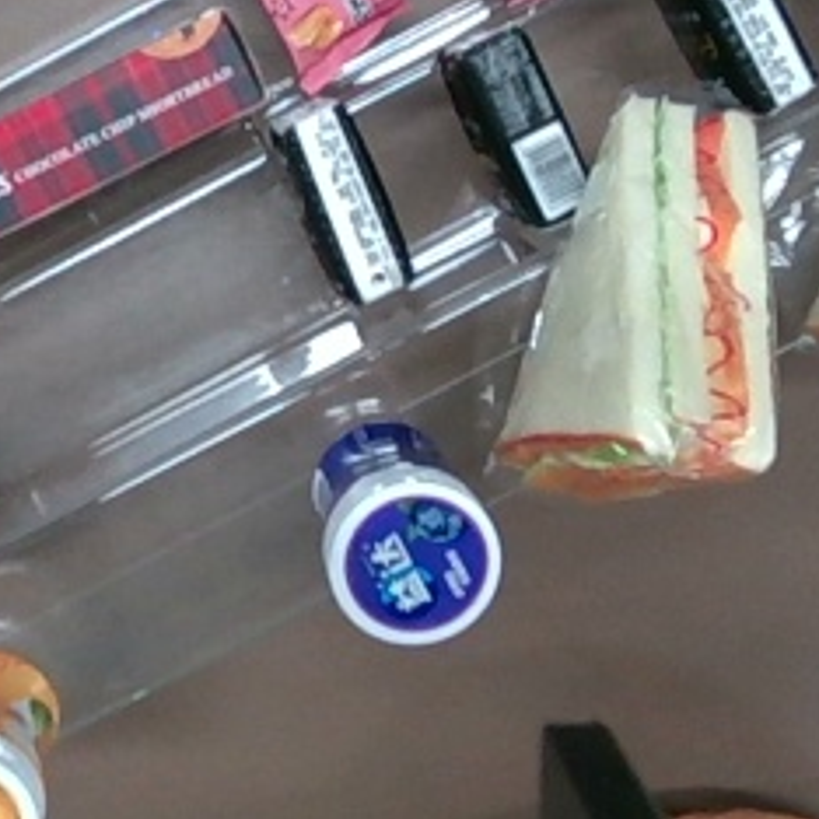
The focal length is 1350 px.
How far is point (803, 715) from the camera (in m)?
0.679
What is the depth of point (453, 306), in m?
0.630
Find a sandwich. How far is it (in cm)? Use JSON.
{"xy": [642, 386], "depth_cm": 40.1}
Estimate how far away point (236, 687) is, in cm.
66.8
